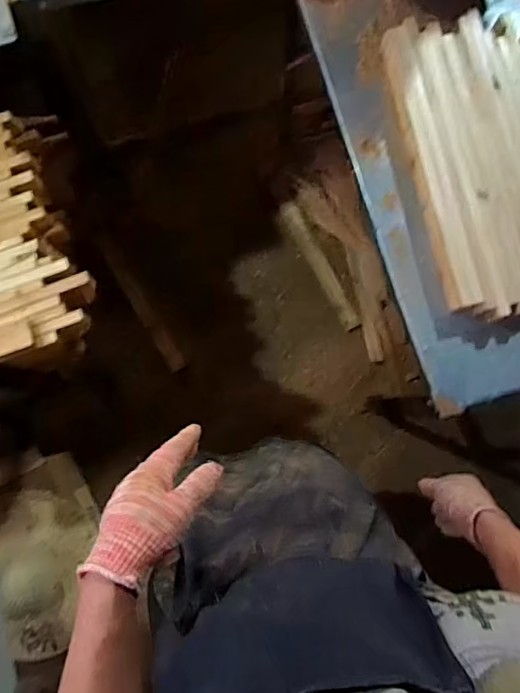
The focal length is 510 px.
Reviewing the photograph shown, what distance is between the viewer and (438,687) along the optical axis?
0.27m

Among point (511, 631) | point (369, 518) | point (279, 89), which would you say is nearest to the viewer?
point (511, 631)

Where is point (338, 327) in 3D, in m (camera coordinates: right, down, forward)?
(0.228, -0.056, 1.495)

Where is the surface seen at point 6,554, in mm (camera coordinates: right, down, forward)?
(-653, 537, 1317)

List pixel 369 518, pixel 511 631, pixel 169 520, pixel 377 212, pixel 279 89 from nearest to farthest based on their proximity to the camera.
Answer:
pixel 511 631 → pixel 169 520 → pixel 369 518 → pixel 377 212 → pixel 279 89

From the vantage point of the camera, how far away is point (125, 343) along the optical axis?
1491 mm

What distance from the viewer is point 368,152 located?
35.15 inches

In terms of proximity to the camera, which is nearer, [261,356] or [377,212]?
[377,212]

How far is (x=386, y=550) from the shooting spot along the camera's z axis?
1.871 ft

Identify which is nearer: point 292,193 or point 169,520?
point 169,520

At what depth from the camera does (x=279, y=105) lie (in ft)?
4.71

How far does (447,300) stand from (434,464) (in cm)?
68.2

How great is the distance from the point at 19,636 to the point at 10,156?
1.12 m

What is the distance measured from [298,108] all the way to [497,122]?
72.7cm

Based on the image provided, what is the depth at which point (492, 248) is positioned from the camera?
2.699 ft

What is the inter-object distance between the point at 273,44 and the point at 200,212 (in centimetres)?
49.2

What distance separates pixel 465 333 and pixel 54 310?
68.8cm

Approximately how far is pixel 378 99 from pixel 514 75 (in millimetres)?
222

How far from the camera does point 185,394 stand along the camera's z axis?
1.51m

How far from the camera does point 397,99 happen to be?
87.5 cm

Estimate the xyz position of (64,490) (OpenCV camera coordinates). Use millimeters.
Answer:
(-526, 388, 1377)

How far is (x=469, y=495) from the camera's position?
695 mm
